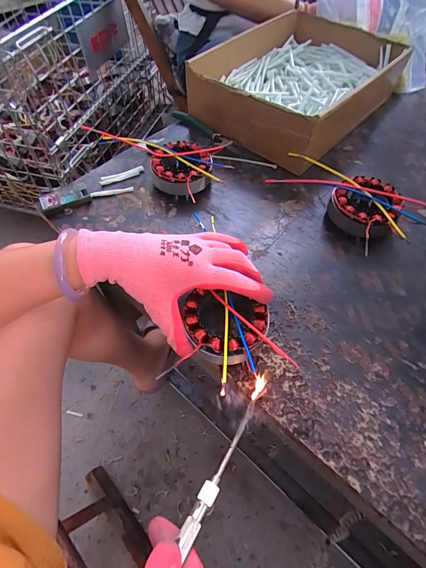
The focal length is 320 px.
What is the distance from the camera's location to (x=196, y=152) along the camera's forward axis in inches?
17.86

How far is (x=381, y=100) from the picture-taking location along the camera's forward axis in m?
0.583

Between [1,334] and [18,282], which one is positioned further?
[1,334]

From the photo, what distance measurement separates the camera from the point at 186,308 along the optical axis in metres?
0.327

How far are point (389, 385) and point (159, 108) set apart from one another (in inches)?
57.42

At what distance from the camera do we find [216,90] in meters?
0.493

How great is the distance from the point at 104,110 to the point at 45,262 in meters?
0.929

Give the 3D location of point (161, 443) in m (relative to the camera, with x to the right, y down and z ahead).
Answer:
(-0.128, 0.389, 0.787)

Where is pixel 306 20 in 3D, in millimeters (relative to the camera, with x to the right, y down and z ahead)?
(181, -512, 624)

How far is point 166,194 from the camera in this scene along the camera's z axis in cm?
45.9

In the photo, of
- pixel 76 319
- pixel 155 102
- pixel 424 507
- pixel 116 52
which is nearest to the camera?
pixel 424 507

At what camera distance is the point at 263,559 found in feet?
2.220

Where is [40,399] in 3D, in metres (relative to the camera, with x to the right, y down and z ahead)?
(-0.193, 0.128, 0.353)

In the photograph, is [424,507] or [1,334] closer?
[424,507]

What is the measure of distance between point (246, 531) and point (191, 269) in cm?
68.7

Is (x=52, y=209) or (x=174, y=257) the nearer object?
(x=174, y=257)

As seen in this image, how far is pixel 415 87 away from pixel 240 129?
15.15 inches

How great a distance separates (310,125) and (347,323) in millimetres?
262

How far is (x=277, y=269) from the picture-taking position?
399 millimetres

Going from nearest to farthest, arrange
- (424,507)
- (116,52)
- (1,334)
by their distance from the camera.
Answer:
(424,507), (1,334), (116,52)

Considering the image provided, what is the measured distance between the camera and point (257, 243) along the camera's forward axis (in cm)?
41.9

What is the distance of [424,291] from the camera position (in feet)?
1.266

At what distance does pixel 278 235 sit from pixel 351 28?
1.592 ft
